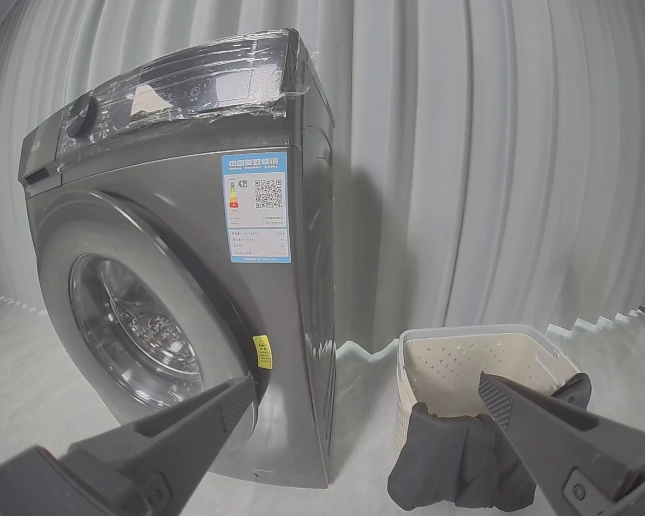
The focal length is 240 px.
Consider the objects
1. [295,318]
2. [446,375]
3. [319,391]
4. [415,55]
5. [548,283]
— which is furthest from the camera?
[548,283]

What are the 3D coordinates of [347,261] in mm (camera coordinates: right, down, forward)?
(89, 14, 852)

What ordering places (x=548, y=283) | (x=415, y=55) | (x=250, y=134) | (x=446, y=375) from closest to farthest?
1. (x=250, y=134)
2. (x=446, y=375)
3. (x=415, y=55)
4. (x=548, y=283)

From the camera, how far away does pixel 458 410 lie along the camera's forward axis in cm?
59.0

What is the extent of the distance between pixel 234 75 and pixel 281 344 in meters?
0.301

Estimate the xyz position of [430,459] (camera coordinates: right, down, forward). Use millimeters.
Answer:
(162, 331, 291)

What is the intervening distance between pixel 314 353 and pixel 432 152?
0.720m

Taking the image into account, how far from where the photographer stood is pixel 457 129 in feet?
2.048

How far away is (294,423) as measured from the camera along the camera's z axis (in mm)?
347

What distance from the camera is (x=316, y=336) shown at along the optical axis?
355mm

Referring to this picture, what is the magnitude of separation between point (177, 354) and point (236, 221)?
41.4 centimetres

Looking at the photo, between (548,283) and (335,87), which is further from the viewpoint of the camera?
(548,283)

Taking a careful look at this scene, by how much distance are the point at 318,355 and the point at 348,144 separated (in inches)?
25.63

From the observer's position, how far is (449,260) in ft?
2.499

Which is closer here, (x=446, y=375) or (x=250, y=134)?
(x=250, y=134)

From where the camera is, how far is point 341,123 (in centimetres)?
69.9

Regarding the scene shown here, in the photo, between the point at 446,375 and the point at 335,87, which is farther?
the point at 335,87

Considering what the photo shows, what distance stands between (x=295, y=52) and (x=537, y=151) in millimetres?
932

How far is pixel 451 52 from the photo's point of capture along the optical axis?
21.81 inches

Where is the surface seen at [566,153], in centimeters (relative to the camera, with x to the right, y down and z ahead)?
(95.5, -43.3, 60.4)

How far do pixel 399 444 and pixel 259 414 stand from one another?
0.345m

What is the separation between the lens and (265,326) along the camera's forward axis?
285mm

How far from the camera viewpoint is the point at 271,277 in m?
0.262
